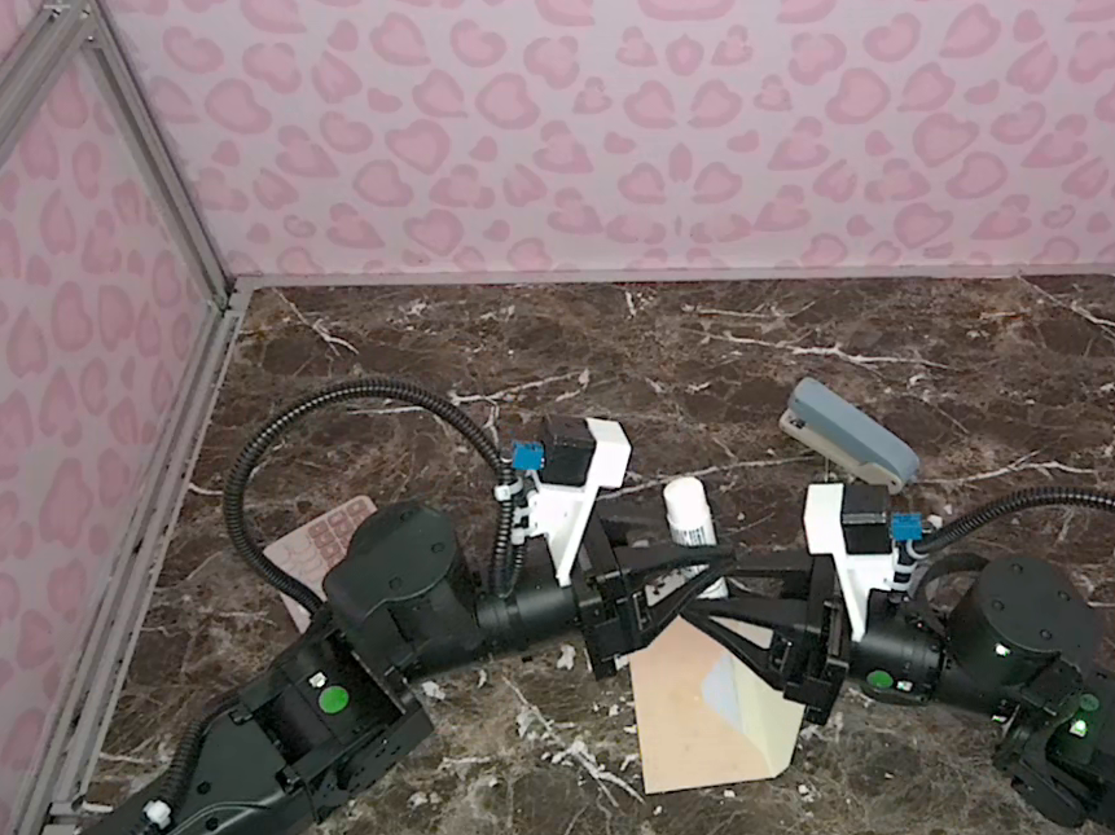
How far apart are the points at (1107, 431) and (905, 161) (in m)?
0.383
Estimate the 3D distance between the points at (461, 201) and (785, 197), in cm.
39.4
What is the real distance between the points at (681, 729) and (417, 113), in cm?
70.5
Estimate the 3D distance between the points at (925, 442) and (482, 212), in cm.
58.9
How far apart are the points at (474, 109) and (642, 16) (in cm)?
21.7
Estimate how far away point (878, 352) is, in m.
1.153
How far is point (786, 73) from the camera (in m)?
1.060
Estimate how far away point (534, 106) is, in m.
1.083
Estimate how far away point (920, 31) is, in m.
1.020
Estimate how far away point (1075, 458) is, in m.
1.055
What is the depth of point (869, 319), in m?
1.190
